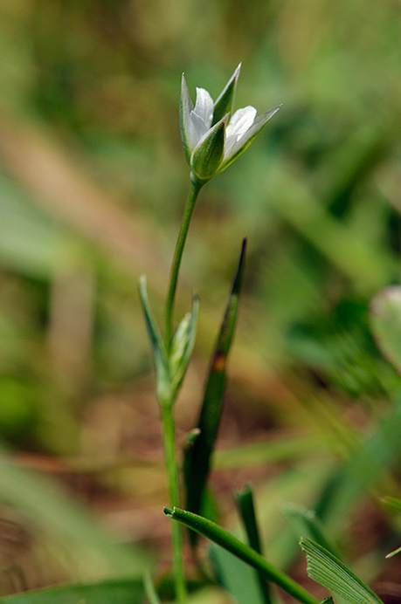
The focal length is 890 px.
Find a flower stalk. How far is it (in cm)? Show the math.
Location: (178, 261)
Opposite edges: (166, 348), (196, 181)
Size in the image = sqrt((196 - 166)^2 + (348 - 181)^2) = 170 px
Actual size: about 1.1 cm
Depth = focal length * actual size / size in the image = 890 * 1.1 / 170 = 5.8 cm
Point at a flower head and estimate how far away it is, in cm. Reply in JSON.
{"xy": [217, 128], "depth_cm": 5.5}
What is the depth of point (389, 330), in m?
0.078
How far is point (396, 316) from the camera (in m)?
0.078
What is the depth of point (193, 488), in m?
0.065
